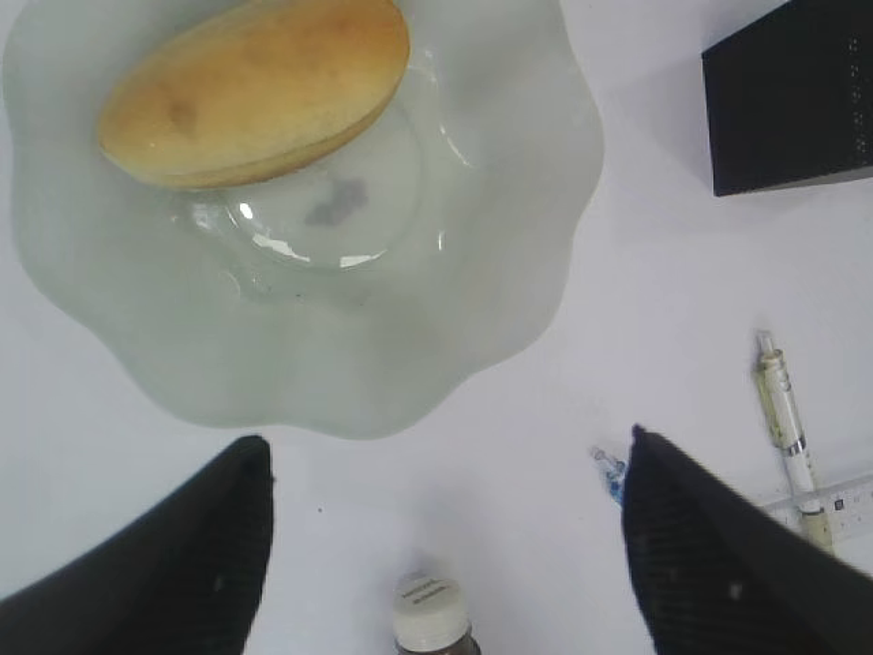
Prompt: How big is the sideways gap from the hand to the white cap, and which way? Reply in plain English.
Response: The sideways correction needed to align the end effector with the white cap is 0.6 centimeters to the left.

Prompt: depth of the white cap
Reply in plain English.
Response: The white cap appears at a camera distance of 27.7 centimeters.

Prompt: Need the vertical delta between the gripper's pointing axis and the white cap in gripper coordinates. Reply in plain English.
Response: Relative to where the jaws point in the wrist view, the white cap is 14.8 centimeters down.

